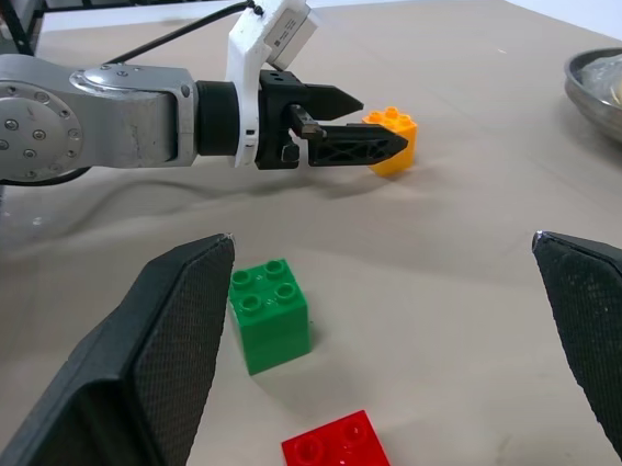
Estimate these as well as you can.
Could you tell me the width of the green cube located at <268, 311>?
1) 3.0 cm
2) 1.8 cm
1)
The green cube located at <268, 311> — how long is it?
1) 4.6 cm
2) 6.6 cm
1)
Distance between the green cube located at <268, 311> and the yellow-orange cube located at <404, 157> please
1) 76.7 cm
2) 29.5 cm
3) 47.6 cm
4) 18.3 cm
4)
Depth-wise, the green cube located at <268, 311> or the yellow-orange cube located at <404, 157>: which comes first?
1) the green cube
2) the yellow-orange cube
1)
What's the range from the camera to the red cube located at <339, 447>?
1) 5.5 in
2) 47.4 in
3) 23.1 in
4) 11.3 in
1)
